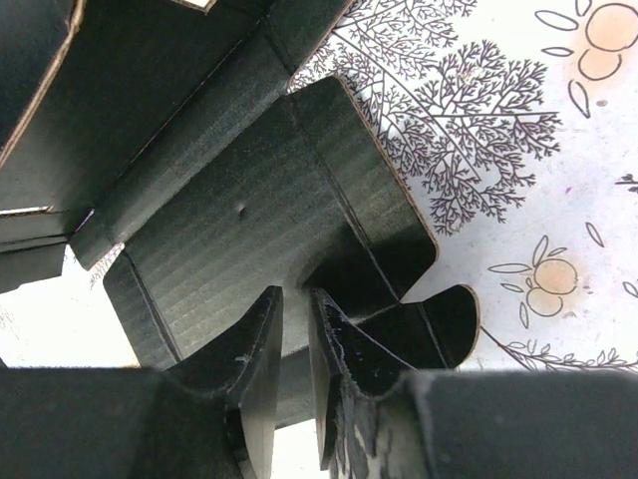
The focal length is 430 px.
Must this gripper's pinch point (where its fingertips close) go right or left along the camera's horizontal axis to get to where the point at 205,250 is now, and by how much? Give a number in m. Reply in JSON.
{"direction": "left", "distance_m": 0.037}

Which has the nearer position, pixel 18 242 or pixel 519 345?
pixel 519 345

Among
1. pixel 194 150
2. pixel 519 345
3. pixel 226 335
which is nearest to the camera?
pixel 226 335

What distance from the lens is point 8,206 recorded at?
139 mm

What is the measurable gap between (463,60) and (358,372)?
0.288 ft

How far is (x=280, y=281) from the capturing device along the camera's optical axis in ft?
0.514

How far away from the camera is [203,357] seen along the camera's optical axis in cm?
8.4

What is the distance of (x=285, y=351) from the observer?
0.534ft

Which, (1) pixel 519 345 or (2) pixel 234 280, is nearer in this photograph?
(1) pixel 519 345

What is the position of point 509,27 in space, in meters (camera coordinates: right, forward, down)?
(0.048, 0.110, -0.053)

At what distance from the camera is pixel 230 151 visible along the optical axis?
15.4 cm

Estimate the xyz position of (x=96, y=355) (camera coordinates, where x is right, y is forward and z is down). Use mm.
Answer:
(-126, 236, 66)

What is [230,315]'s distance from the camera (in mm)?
173

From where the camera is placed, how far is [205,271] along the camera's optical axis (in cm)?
17.3

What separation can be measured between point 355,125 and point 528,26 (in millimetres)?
50

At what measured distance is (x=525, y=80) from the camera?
0.363ft

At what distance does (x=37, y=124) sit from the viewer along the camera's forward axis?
0.105m

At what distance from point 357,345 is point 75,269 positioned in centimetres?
19.7

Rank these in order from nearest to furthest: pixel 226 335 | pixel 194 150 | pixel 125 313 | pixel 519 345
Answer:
pixel 226 335 → pixel 519 345 → pixel 194 150 → pixel 125 313

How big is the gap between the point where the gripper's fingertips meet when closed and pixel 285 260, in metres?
0.014

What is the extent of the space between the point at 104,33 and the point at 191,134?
65mm

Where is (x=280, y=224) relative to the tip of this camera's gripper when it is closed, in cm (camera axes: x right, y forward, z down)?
(-0.5, 0.2, -2.5)

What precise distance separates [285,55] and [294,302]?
8.4cm

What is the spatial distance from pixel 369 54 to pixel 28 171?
10.8 centimetres

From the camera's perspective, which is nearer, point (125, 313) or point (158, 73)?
point (158, 73)

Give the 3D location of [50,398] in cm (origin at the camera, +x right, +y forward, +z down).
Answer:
(-2.0, 3.1, 1.2)

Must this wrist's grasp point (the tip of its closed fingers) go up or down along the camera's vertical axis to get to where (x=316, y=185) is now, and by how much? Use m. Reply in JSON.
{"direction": "up", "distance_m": 0.038}
